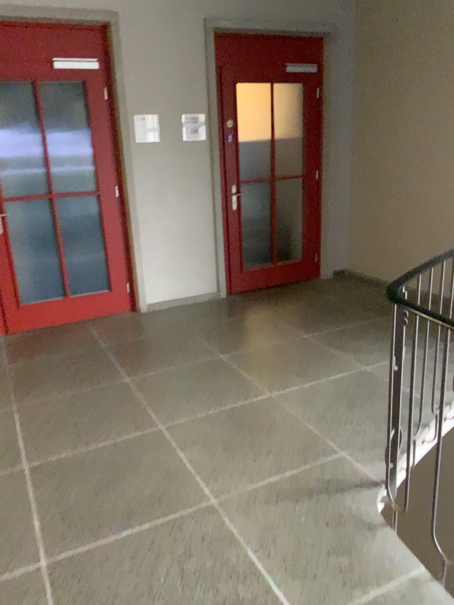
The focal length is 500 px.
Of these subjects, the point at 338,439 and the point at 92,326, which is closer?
the point at 338,439

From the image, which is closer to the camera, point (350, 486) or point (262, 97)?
point (350, 486)

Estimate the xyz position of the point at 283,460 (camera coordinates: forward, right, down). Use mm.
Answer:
(2371, 272, 779)

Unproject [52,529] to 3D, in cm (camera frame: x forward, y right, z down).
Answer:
(200, -69, 93)

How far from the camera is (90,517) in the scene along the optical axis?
2.05m

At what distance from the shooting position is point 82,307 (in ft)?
14.6

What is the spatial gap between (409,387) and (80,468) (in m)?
1.56

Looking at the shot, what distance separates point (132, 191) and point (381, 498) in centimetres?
320

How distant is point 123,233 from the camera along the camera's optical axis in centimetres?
447

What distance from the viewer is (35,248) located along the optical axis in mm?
4160

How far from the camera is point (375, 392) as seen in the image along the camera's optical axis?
297 centimetres

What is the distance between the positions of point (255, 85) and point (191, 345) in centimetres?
254

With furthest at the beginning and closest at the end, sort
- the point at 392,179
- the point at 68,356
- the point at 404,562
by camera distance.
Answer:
the point at 392,179 > the point at 68,356 > the point at 404,562

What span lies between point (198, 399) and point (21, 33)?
302cm

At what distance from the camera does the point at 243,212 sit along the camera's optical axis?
500 centimetres

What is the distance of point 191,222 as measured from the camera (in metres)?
4.68

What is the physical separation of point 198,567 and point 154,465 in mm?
664

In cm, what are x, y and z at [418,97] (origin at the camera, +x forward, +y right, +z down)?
(430, 165, -170)

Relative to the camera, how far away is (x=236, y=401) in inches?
116

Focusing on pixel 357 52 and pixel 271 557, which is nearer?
pixel 271 557

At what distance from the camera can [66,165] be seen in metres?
4.12

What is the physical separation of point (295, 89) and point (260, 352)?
2765 millimetres

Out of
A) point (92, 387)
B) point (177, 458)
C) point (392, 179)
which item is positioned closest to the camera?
point (177, 458)
